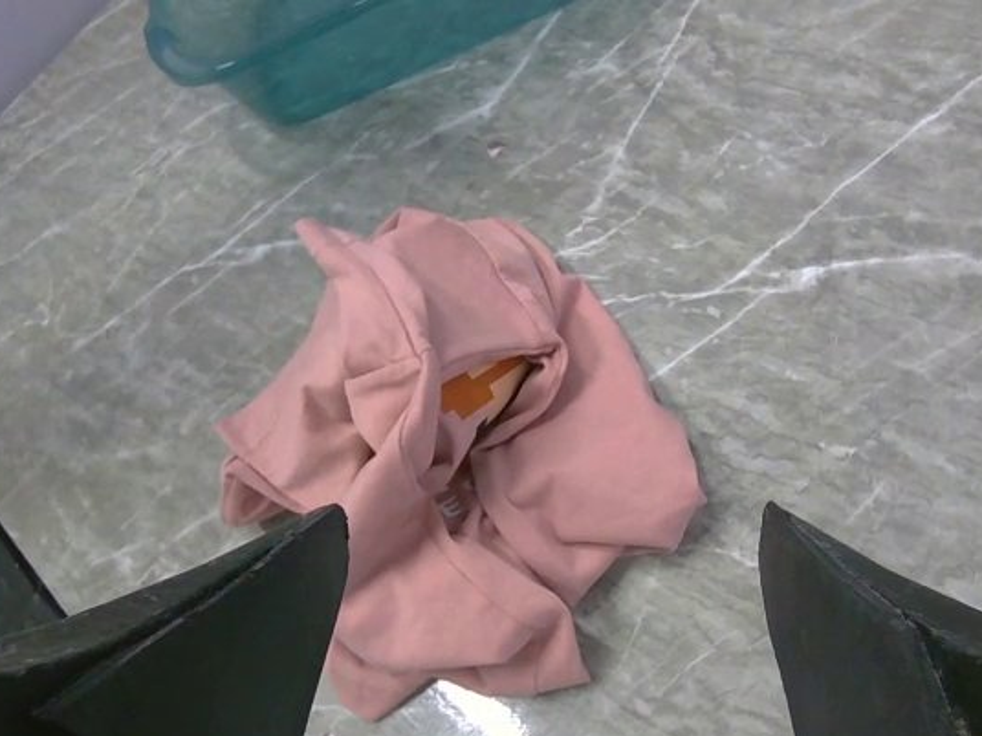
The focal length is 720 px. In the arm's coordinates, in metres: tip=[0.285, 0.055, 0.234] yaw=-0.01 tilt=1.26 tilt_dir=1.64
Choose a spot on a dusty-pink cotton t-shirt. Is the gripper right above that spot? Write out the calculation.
Dusty-pink cotton t-shirt: pixel (579, 458)
Spot straight below the gripper: (686, 638)
Error right in the picture ≈ -0.043 m
Error up in the picture ≈ 0.082 m
Picture right, in the arm's axes = (cos(yaw), sin(yaw)) = (cos(-0.01), sin(-0.01)) = (1.000, -0.010)
Picture up, in the arm's axes = (-sin(yaw), cos(yaw)) = (0.010, 1.000)
Move = error right · picture right + error up · picture up = -0.043 · (1.000, -0.010) + 0.082 · (0.010, 1.000) = (-0.042, 0.082) m
Goal = tip + move = (0.285, 0.055) + (-0.042, 0.082) = (0.243, 0.137) m
Length of the move = √((-0.042)² + 0.082²) = 0.092 m
Lined up (within 0.02 m)? 0.092 ≥ 0.02, so no
